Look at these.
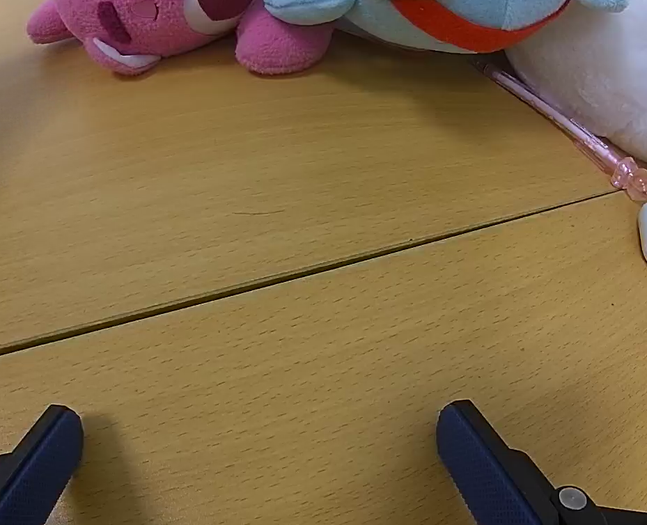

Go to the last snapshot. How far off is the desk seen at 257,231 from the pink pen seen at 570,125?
20.9 centimetres
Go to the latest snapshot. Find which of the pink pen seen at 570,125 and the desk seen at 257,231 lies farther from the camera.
The pink pen
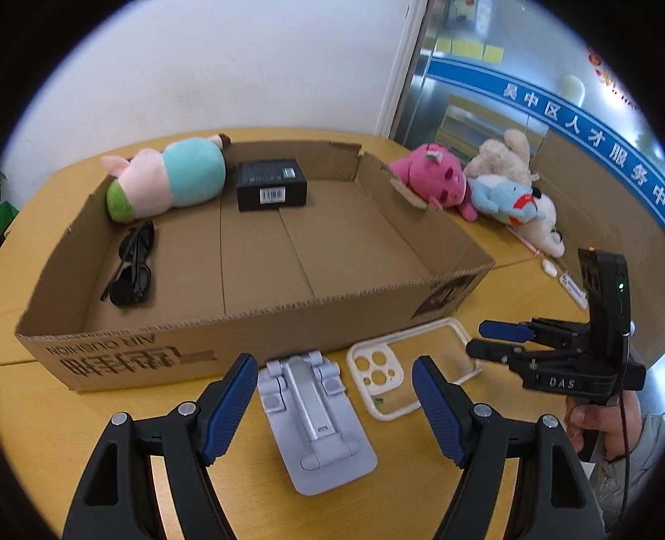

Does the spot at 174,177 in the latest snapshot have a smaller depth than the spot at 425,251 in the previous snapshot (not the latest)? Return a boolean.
False
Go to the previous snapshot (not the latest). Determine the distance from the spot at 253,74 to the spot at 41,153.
12.6 centimetres
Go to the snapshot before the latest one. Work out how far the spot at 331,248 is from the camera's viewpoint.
15.2 centimetres
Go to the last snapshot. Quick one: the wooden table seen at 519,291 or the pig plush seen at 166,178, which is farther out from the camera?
The wooden table
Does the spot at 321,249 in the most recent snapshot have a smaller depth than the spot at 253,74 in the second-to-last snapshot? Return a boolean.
False
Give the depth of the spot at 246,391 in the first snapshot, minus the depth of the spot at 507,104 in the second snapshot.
-37.3 centimetres
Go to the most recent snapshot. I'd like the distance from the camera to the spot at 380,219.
38.6 centimetres
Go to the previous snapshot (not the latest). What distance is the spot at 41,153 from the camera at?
17.3 centimetres
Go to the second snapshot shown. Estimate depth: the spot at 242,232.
29.8 centimetres
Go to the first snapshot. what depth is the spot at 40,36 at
23.2 centimetres
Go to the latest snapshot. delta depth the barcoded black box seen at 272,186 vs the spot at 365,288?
4.3 centimetres
